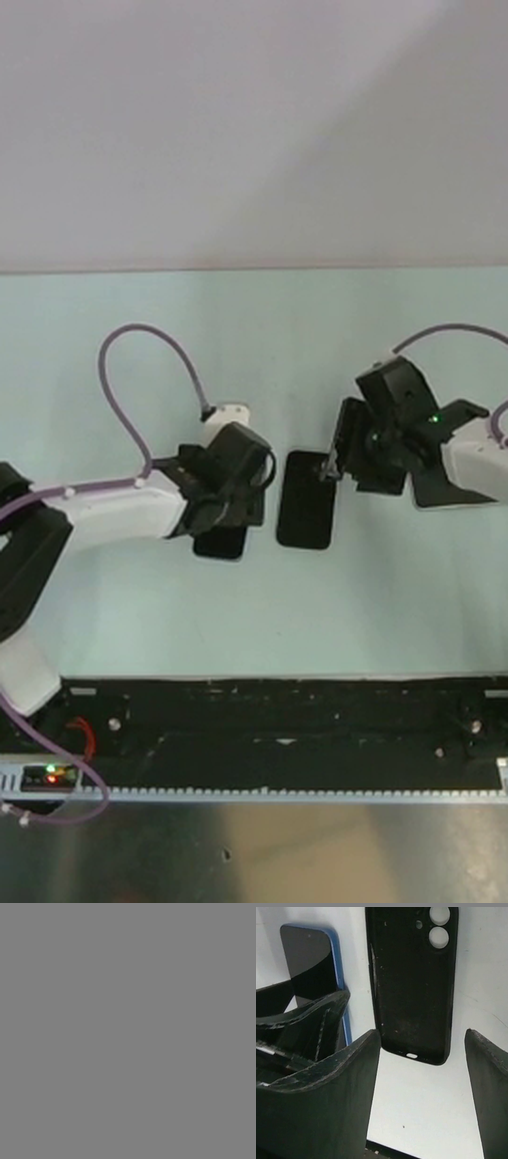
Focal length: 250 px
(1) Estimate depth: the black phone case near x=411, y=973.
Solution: about 0.220 meters
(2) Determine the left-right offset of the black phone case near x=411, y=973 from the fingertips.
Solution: 0.007 meters left
